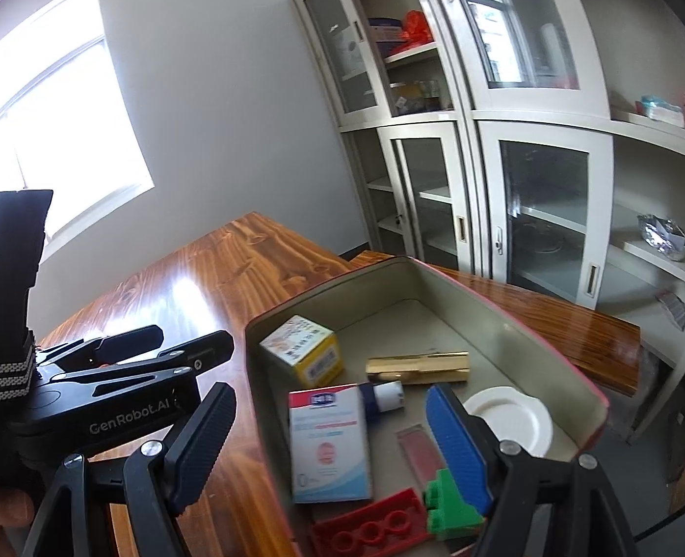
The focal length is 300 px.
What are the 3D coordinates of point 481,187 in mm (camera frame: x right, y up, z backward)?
(456, 307, -893)

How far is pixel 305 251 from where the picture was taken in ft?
1.72

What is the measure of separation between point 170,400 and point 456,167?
1.07m

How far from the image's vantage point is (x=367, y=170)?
161.6 centimetres

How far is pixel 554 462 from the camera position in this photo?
6.1cm

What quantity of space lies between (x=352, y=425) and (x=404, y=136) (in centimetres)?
116.9

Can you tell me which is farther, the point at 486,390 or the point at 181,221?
the point at 181,221

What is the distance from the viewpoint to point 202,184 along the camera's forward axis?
4.193ft

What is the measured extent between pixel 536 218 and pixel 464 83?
19.40 inches

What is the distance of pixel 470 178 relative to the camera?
0.92m

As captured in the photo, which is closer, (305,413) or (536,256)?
(305,413)

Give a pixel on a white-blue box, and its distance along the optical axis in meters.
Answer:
(329,450), 0.160 meters

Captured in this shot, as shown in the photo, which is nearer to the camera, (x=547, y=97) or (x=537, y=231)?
(x=547, y=97)

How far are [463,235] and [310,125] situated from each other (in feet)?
3.09

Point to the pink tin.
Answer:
[598,403]

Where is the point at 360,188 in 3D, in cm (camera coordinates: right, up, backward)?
(10.5, 50.4, -164.1)

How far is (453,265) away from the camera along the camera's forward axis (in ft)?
4.31

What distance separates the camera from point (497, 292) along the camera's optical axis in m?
0.77

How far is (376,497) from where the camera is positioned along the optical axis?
6.08 inches
